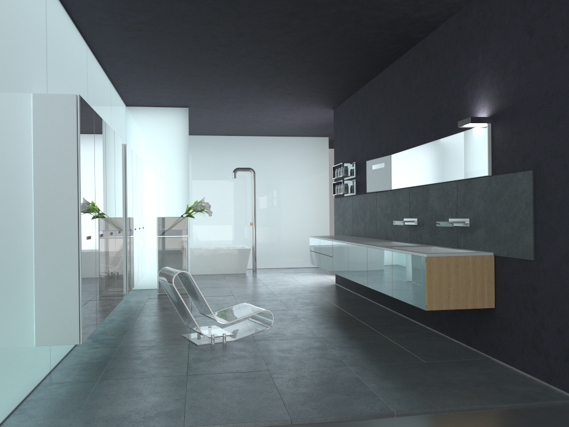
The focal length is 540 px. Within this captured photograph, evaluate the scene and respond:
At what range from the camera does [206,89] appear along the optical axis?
9805 mm

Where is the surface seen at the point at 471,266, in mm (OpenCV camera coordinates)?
(1877, 534, 5433)

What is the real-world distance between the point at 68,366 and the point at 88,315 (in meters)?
0.72

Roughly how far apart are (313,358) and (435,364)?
4.01 feet

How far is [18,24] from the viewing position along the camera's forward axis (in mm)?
4408

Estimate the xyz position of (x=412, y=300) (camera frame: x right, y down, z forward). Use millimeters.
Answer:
(1343, 913, 5691)

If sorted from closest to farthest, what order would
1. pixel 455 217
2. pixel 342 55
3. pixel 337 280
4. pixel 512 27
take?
pixel 512 27 < pixel 455 217 < pixel 342 55 < pixel 337 280

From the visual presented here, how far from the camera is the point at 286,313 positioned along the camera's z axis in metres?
8.26

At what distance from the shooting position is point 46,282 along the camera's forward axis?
15.6 ft

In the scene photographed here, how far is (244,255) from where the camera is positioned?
14.2 metres

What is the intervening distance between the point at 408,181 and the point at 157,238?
16.9 feet

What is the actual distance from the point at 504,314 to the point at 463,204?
1.34m

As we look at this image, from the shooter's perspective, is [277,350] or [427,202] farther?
[427,202]

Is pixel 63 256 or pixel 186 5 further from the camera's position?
pixel 186 5

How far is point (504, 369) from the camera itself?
5.13m

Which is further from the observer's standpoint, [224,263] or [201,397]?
[224,263]

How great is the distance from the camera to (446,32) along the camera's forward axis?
6.50 m

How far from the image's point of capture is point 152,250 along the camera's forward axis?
11.2m

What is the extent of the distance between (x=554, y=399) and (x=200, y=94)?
7888 millimetres

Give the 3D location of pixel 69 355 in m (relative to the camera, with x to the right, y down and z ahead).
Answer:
(-2.33, 1.53, 5.86)

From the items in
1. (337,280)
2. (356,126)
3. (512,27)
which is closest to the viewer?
(512,27)

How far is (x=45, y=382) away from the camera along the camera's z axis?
487 cm

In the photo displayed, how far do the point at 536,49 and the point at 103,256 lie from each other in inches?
187
